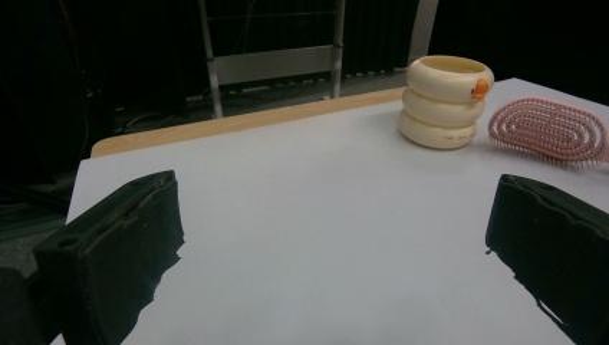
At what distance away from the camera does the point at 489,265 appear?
0.25m

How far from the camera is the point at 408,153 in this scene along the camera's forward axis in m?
0.40

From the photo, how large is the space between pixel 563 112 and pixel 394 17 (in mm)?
2357

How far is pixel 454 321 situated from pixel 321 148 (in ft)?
0.81

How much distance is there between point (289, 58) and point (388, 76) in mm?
1148

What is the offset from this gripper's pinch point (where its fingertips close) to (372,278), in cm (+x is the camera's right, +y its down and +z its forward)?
(4.3, 7.6, 13.0)

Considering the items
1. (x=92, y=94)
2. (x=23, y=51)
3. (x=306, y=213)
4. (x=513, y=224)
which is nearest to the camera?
(x=513, y=224)

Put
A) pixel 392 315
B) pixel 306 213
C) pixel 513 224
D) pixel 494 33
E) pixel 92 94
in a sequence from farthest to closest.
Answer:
1. pixel 92 94
2. pixel 494 33
3. pixel 306 213
4. pixel 392 315
5. pixel 513 224

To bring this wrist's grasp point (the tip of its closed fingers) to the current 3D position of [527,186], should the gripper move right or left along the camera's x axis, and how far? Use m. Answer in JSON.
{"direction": "right", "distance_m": 0.050}

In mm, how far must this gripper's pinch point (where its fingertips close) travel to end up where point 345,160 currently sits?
276

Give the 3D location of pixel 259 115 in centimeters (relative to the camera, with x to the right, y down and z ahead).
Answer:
(-7.5, -9.7, 53.4)

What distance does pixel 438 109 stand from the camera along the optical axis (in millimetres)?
375

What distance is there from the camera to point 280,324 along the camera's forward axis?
8.30 inches

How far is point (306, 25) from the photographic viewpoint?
6.503 feet

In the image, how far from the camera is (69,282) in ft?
0.18

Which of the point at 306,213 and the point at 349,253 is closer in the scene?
the point at 349,253

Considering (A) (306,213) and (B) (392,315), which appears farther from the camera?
(A) (306,213)

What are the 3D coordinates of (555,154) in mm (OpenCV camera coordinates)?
(303, -22, 372)

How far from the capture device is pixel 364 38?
238.3 centimetres

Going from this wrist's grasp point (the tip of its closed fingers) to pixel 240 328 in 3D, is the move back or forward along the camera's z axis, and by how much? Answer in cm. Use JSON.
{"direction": "forward", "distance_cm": 9.5}

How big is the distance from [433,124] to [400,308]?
0.25 metres

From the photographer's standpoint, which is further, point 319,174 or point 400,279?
point 319,174

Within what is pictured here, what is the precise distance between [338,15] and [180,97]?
0.95m

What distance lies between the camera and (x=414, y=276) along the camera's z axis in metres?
0.24

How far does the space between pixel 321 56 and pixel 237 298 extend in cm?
180.2

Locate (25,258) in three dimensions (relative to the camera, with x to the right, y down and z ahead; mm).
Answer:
(-984, 302, 1092)

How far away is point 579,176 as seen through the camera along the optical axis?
36.2 cm
